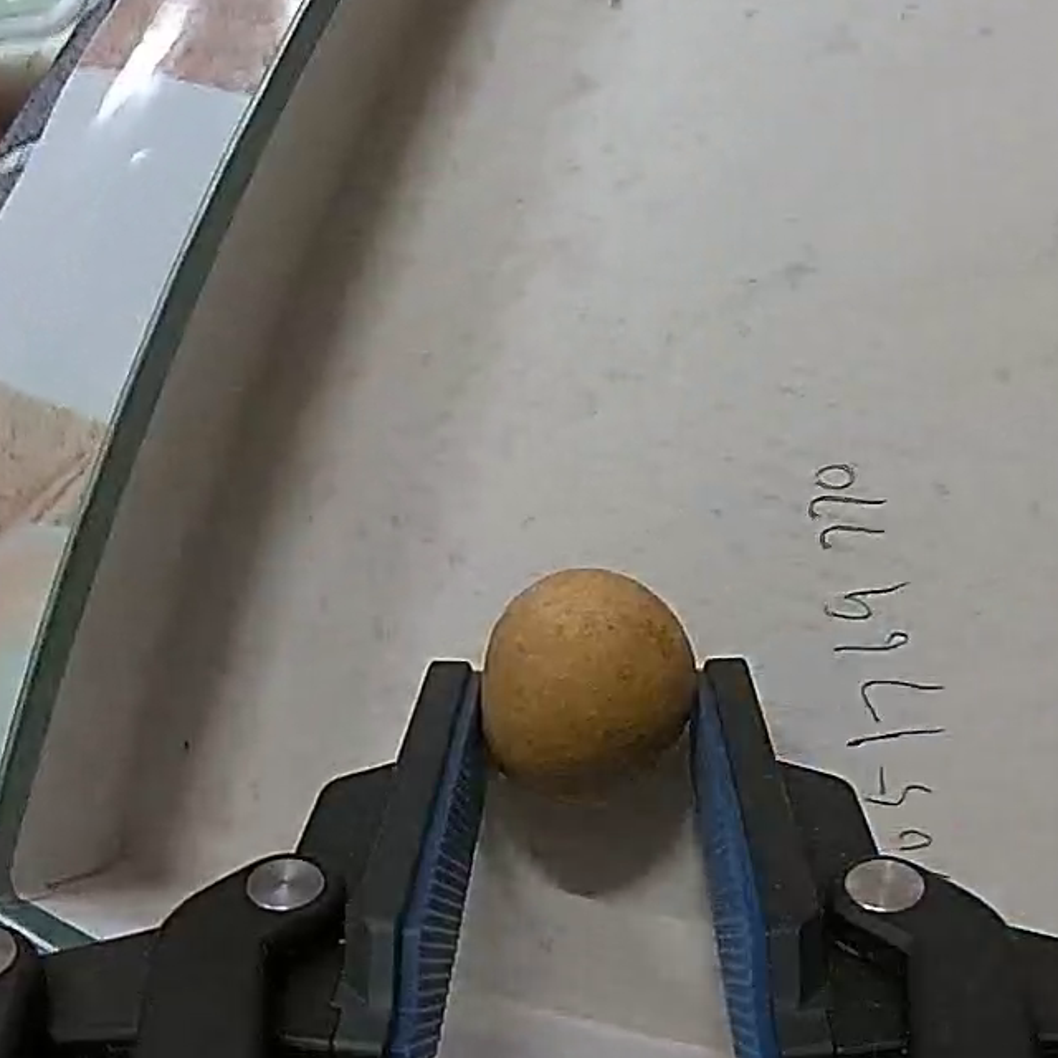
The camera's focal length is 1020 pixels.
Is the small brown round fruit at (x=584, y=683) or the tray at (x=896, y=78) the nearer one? Closer: the small brown round fruit
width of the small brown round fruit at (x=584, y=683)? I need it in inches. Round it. 1 inch
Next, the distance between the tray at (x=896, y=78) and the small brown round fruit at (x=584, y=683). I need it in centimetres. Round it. Straight line: 11 centimetres.
